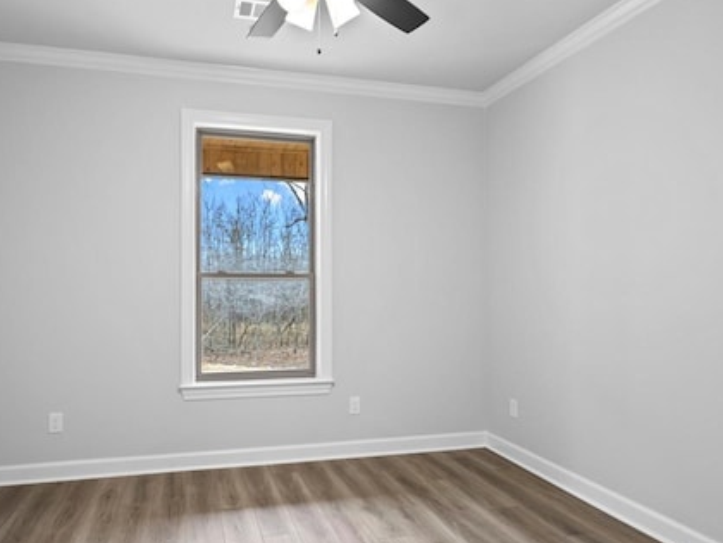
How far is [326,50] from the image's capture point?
331cm

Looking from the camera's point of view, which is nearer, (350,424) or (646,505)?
(646,505)

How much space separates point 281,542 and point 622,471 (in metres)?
1.85

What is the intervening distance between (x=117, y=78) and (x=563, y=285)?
10.4ft

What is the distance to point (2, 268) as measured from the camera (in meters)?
2.97

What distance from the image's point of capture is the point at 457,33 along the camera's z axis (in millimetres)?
3199

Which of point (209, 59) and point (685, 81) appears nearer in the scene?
point (685, 81)

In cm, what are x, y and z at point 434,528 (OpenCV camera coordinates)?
(36, 132, 265)

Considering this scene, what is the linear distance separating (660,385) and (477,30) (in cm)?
220

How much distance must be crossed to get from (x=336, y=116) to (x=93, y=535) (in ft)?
10.0

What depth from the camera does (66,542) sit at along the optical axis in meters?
2.29

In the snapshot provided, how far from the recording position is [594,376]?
3.11 meters

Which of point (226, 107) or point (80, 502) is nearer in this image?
point (80, 502)

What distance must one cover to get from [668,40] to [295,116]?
2.20 metres

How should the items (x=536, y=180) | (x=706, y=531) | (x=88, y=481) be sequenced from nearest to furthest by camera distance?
(x=706, y=531)
(x=88, y=481)
(x=536, y=180)

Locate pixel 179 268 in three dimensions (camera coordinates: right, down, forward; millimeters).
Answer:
(-1244, -23, 3358)

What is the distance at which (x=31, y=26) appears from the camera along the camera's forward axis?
9.22ft

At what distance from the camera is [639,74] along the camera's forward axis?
287cm

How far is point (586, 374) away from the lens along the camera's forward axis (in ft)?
10.4

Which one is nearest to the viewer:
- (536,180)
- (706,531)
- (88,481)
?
(706,531)

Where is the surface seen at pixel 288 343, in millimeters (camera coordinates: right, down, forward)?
(-559, 540, 3754)

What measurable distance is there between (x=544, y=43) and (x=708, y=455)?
2.47 m

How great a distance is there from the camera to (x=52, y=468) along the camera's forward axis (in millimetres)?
3014
